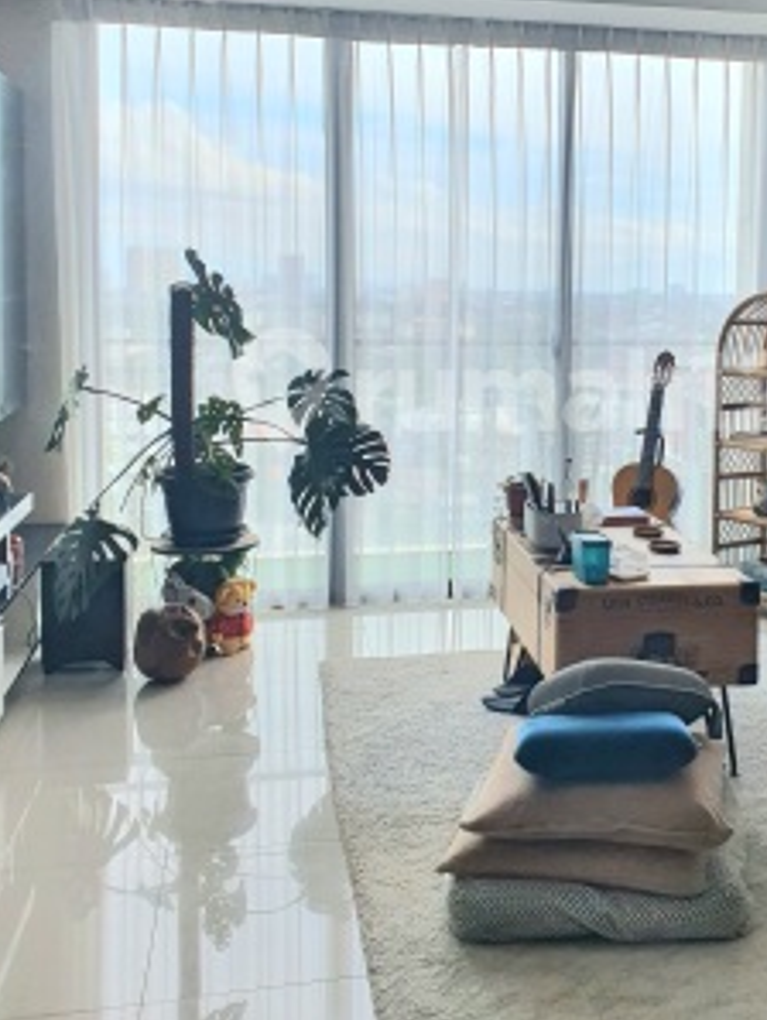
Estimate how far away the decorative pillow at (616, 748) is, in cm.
263.0
